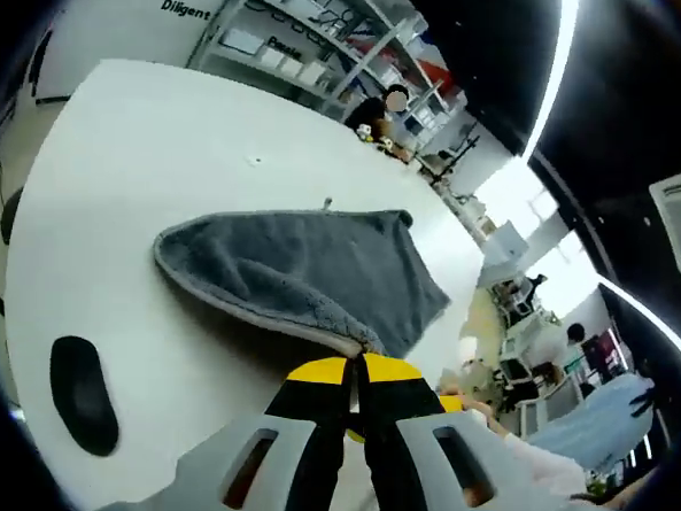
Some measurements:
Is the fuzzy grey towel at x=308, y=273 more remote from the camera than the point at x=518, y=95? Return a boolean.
false
